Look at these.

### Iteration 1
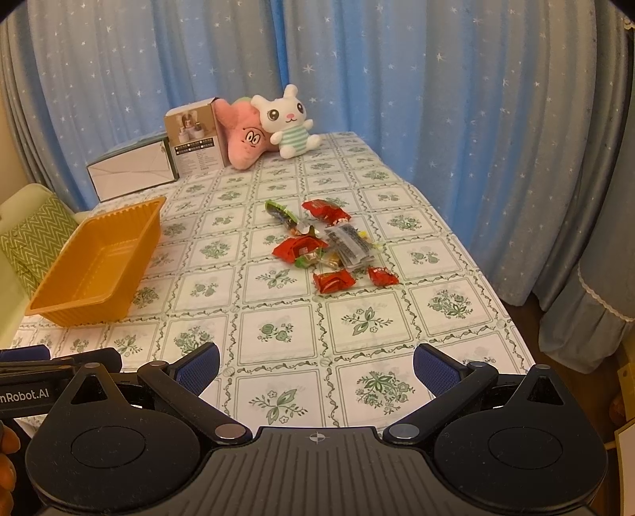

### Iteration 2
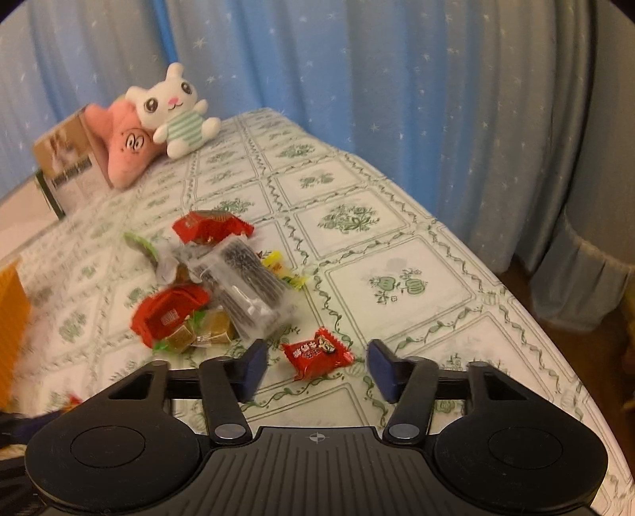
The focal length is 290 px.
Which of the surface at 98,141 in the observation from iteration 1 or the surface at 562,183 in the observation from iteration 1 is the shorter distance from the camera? the surface at 562,183 in the observation from iteration 1

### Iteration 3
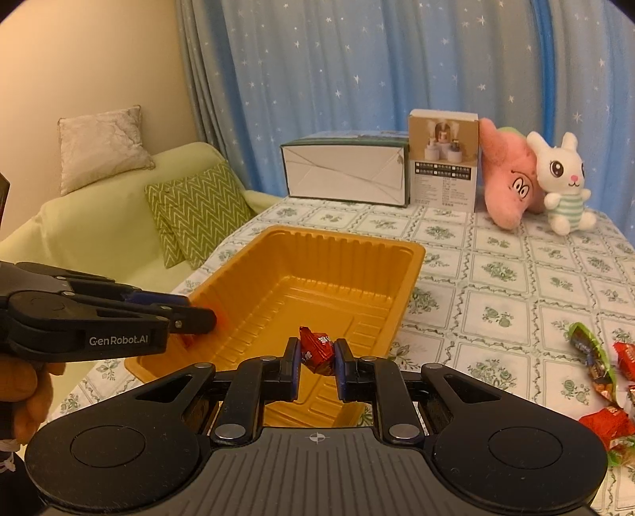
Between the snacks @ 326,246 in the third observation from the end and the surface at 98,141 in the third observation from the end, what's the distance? 1281mm
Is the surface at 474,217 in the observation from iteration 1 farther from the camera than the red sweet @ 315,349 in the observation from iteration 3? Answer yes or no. yes
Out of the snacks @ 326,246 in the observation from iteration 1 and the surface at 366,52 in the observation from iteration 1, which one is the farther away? the surface at 366,52 in the observation from iteration 1
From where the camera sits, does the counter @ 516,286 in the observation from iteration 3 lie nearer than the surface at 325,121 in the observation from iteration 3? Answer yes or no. yes
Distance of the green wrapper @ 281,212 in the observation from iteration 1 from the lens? 460mm
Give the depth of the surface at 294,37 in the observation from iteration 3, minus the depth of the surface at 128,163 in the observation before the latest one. 395mm
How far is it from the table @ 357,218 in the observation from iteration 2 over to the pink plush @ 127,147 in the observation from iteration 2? 470mm
